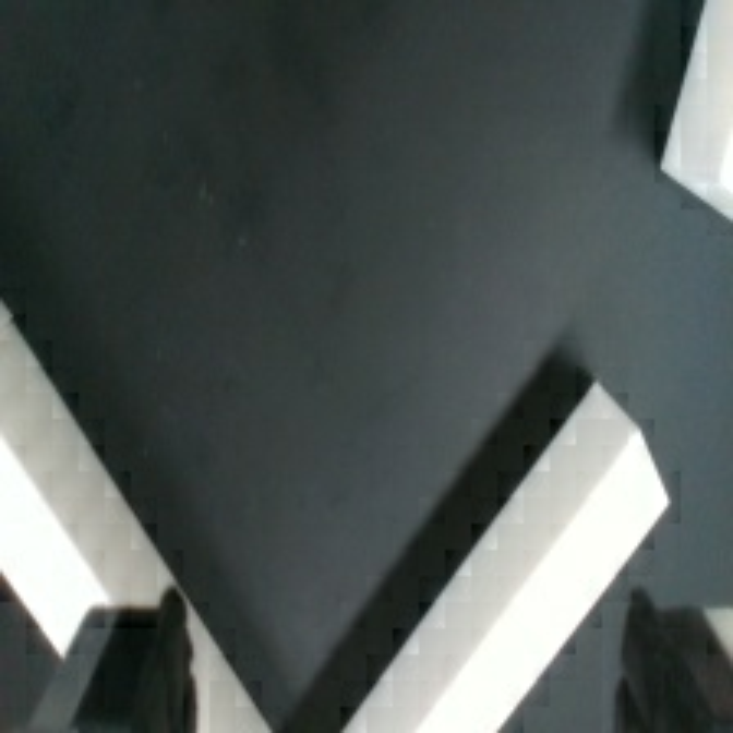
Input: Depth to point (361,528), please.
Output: about 19.8cm
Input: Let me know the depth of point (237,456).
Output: about 18.8cm
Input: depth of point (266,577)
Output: about 19.7cm
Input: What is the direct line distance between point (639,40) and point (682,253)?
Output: about 4.8cm
